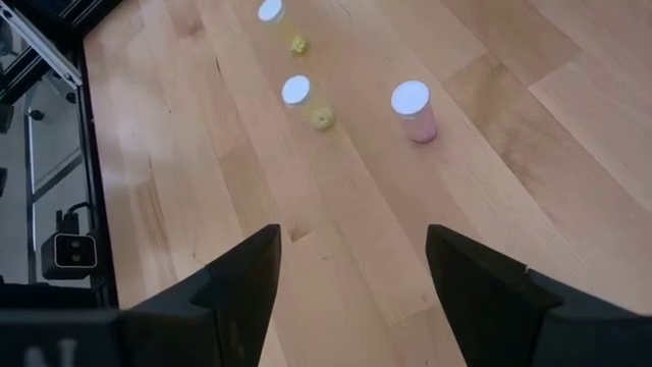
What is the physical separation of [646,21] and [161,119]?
0.49m

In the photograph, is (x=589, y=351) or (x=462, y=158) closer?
(x=589, y=351)

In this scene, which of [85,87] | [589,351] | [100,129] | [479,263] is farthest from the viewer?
[85,87]

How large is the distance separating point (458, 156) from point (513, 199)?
5.2cm

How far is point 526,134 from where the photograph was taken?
0.25 m

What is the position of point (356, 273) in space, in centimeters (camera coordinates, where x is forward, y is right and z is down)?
(27.4, 2.8, 7.6)

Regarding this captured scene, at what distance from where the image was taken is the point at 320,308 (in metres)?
0.28

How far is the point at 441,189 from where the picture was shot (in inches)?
10.40

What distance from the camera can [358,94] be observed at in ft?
1.05

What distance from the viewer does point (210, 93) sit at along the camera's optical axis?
41.1 cm

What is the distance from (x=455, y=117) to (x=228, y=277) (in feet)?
0.84

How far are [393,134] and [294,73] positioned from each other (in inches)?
5.45

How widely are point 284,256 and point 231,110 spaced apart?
0.19 meters

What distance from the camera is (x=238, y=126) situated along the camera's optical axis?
1.229 ft

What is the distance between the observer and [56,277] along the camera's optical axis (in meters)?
0.37

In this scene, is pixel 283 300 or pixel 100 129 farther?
pixel 100 129

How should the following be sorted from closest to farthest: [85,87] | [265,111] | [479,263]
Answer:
[479,263] → [265,111] → [85,87]

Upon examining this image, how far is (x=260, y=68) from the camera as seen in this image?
1.268 feet

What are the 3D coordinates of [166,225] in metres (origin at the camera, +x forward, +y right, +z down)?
(0.379, -0.181, 0.050)

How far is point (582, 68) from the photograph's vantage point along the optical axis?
0.804ft

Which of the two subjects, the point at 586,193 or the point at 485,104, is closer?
the point at 586,193

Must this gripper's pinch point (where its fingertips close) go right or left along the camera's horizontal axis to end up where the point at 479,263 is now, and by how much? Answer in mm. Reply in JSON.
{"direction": "right", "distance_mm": 26}

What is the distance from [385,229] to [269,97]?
0.20 meters

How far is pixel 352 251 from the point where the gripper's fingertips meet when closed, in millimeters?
176

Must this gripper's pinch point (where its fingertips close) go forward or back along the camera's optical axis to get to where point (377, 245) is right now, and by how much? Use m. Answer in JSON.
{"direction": "forward", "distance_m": 0.164}

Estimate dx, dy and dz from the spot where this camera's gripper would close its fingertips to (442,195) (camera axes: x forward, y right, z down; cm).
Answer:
(15.3, 8.5, -0.8)

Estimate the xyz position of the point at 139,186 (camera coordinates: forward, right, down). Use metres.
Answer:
(0.419, -0.235, 0.005)
